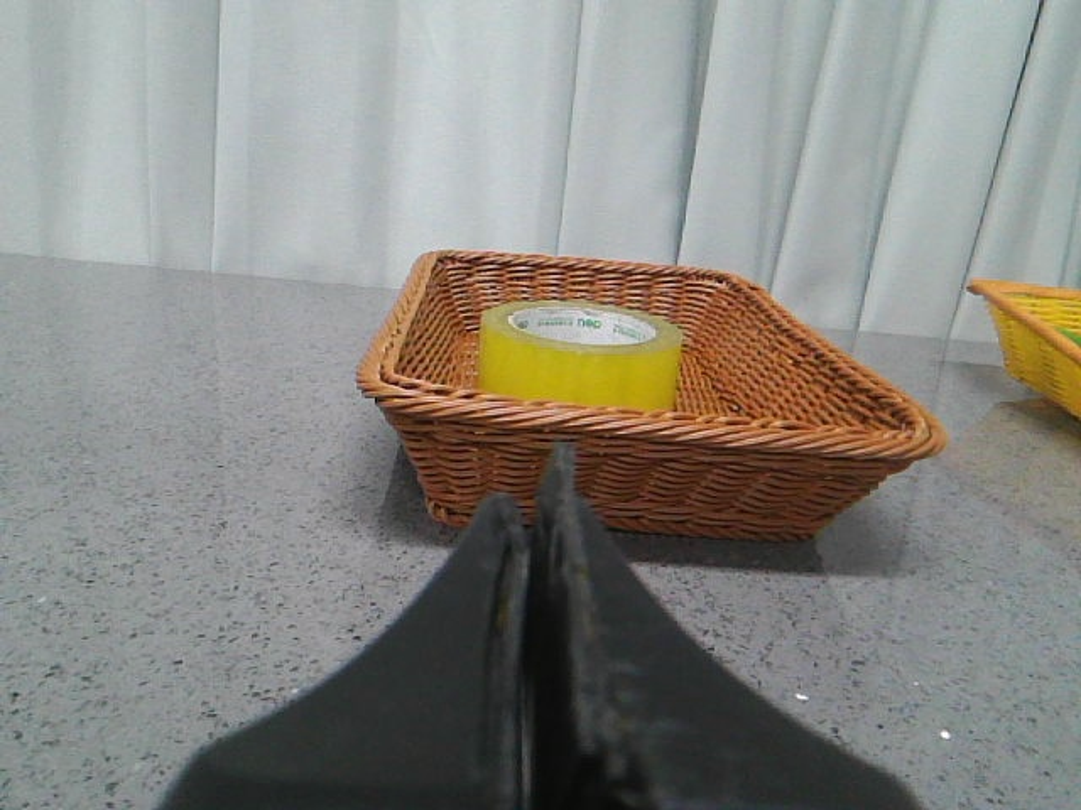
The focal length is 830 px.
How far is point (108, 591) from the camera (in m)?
0.289
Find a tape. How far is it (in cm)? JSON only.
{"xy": [583, 353], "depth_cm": 40.2}
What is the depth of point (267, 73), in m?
0.720
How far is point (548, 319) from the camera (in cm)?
48.6
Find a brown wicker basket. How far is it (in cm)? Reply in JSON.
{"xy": [782, 431], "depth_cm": 31.5}
